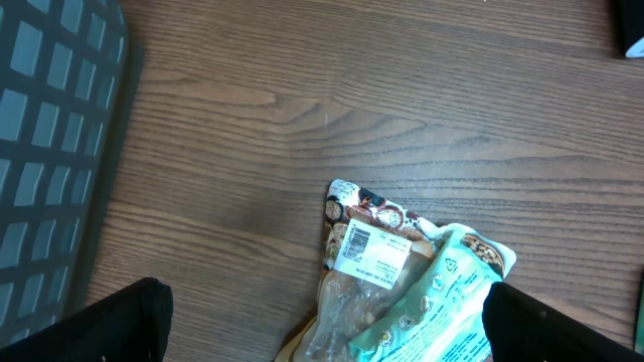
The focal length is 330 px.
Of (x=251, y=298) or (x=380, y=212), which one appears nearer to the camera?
(x=380, y=212)

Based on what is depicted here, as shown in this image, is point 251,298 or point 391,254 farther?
point 251,298

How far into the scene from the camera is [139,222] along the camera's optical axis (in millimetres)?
285

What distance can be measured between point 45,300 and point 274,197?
17.3 centimetres

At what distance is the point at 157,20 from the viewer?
0.973 ft

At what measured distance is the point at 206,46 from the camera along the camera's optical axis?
0.293 metres

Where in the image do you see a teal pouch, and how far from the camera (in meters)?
(442, 301), 0.225 meters

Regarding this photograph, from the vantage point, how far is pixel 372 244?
243 millimetres

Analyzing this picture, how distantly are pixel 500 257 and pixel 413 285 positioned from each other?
7.0 centimetres

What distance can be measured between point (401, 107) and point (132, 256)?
0.880 feet

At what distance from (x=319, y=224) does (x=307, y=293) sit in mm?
58

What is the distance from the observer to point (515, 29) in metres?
0.281

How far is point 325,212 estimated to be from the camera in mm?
278

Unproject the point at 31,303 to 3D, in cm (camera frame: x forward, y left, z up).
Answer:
(20.9, 18.8, -7.8)

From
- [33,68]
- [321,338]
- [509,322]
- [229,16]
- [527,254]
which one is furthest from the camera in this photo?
[229,16]

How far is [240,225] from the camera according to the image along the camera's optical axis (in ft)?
0.920

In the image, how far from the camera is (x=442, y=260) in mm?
237

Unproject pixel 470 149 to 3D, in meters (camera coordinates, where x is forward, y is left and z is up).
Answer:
(0.276, -0.124, 0.028)

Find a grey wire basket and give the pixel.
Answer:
(50, 151)

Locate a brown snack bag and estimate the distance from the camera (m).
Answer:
(367, 250), 0.242 m
